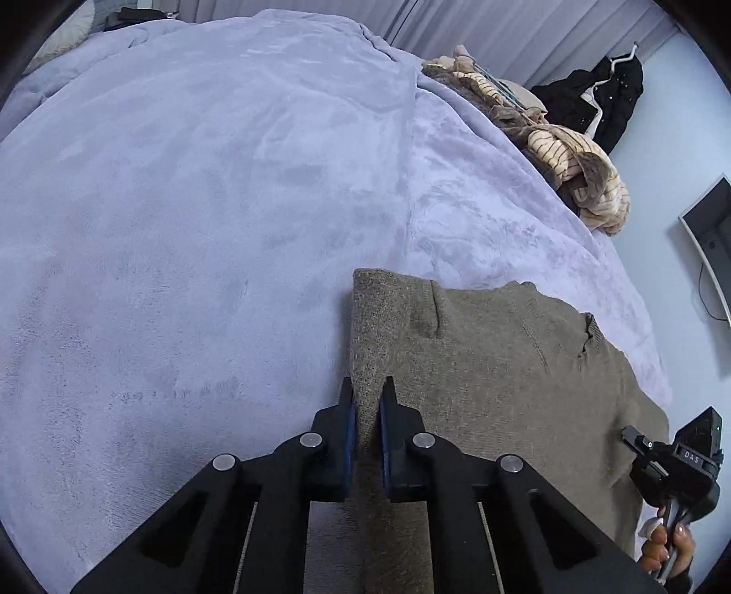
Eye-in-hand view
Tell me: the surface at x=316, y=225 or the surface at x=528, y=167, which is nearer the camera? I'd say the surface at x=316, y=225.
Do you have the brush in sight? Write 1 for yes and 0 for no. 0
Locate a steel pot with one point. I can't find the steel pot in this picture.
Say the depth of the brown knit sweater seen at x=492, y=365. 6.5 inches.
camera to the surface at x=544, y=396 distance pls Close to 6.9 inches.
